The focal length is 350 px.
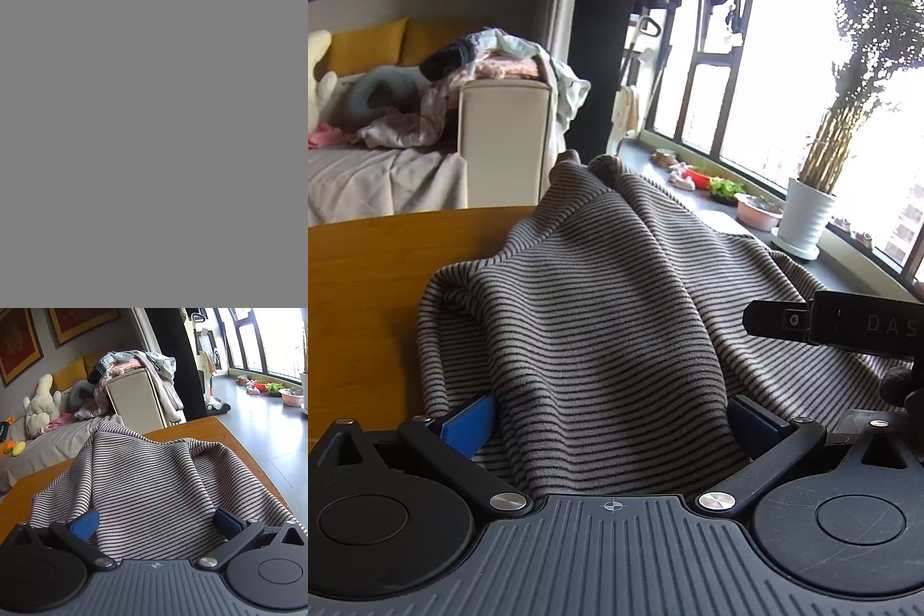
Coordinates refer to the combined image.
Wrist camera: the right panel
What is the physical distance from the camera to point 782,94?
6.751ft

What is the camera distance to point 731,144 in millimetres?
2710

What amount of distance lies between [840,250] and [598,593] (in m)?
2.24

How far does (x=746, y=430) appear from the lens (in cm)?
12.0

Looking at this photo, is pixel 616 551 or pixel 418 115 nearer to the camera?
pixel 616 551

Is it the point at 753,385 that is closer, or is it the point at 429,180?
the point at 753,385

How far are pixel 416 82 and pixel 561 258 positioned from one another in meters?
1.35

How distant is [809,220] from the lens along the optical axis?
5.458ft

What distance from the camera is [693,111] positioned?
309.9 centimetres

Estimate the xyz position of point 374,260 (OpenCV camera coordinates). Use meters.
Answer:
(-0.197, -0.040, 0.240)

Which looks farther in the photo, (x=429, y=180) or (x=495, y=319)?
(x=429, y=180)

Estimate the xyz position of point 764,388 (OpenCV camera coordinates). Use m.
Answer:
(0.078, 0.042, 0.172)

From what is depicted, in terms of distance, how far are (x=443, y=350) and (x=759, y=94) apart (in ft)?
9.77

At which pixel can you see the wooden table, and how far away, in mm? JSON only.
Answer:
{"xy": [336, 294], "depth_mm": 199}

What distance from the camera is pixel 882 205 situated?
5.002 ft

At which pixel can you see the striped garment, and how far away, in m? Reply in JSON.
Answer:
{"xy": [611, 302], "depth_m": 0.190}

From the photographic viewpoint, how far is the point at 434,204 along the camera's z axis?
32.14 inches

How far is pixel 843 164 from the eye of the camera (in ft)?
5.03

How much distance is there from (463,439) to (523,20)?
1.59 m
